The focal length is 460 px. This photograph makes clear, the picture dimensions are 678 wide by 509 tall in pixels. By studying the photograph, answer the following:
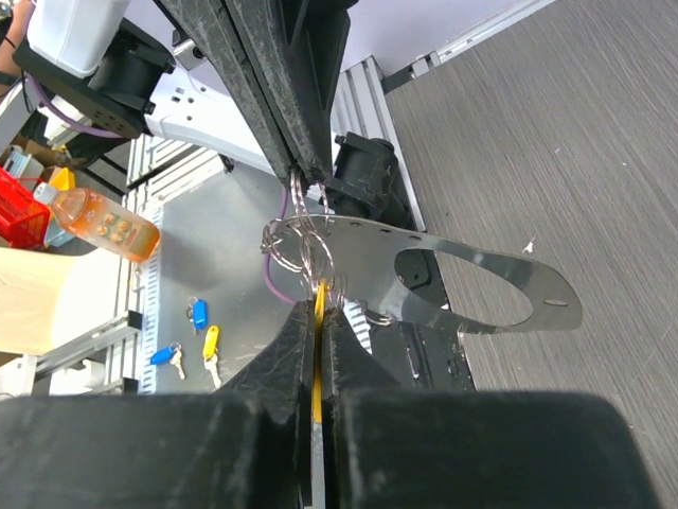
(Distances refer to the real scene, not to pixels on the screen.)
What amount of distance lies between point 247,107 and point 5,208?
306.9 cm

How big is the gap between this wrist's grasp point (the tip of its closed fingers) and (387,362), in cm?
38.8

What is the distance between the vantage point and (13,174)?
2.75 metres

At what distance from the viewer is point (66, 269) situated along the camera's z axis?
5.425 ft

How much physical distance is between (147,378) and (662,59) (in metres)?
0.79

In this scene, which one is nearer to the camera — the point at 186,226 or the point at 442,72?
the point at 442,72

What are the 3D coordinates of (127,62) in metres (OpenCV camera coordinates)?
(-0.204, -0.186, 0.438)

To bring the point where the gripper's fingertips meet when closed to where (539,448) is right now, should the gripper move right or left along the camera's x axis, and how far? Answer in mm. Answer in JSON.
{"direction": "right", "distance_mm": 20}

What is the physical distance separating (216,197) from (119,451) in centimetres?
79.5

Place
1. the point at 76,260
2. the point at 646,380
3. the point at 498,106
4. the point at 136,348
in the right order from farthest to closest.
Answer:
the point at 76,260 → the point at 136,348 → the point at 498,106 → the point at 646,380

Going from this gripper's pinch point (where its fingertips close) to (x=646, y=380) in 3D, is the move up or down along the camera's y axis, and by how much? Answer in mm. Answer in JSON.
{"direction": "down", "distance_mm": 89}

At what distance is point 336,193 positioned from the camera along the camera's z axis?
0.46 meters

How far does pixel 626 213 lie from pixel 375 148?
0.847 ft

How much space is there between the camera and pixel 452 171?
578 millimetres

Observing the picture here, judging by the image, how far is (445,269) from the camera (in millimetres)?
532

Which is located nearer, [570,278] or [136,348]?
[570,278]

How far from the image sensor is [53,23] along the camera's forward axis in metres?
0.35

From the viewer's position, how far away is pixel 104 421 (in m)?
0.03

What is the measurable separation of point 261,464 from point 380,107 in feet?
2.24

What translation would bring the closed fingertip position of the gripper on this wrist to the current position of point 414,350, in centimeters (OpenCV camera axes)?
(9.0, 8.7, 36.0)

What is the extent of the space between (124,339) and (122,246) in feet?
0.52

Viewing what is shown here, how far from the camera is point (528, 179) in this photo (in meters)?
0.52

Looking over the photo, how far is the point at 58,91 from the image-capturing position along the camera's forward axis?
1.422 feet

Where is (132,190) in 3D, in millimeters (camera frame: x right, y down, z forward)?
(-428, -133, 943)

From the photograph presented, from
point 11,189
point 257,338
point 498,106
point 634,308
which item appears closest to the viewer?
point 634,308

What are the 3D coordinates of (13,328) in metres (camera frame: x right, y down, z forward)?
(-1.096, 0.248, 1.502)
